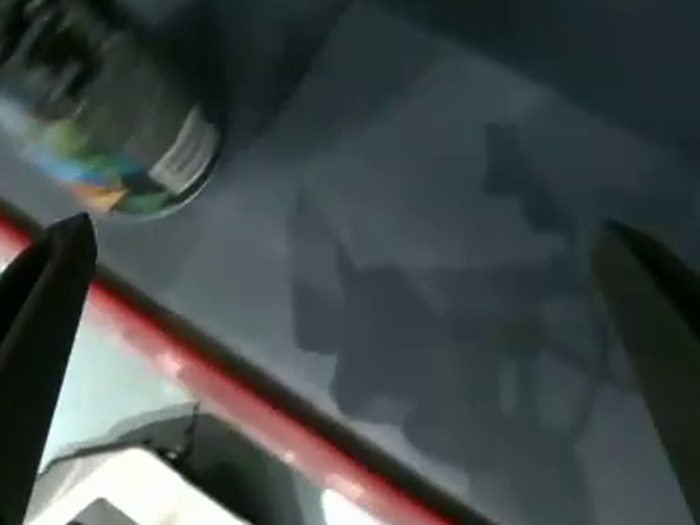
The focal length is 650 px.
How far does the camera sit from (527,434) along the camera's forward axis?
230 millimetres

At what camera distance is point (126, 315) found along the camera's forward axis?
24.9cm

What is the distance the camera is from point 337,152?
25.4cm

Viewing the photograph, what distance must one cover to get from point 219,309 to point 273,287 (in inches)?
0.89

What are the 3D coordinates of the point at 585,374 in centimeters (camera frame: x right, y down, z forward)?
(8.1, 3.9, 23.1)

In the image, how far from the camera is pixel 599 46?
0.25m

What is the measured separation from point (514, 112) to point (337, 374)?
119mm

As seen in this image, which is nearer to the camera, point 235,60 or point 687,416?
point 687,416

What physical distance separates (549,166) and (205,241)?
13.3cm

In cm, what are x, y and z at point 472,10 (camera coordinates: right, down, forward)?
(4.8, -9.9, 25.9)

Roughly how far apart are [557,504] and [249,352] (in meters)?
0.12

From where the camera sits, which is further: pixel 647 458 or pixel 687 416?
pixel 647 458

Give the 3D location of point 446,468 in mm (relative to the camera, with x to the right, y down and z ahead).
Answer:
(33, 72, 231)

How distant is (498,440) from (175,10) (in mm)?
215

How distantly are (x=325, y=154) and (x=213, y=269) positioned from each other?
63 millimetres

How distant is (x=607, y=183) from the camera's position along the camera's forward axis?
0.24 meters

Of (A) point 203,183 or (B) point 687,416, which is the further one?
(A) point 203,183

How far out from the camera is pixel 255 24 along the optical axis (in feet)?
0.88

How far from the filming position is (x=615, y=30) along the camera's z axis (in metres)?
0.25

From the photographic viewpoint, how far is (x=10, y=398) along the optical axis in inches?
3.32

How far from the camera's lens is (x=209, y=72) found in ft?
0.87
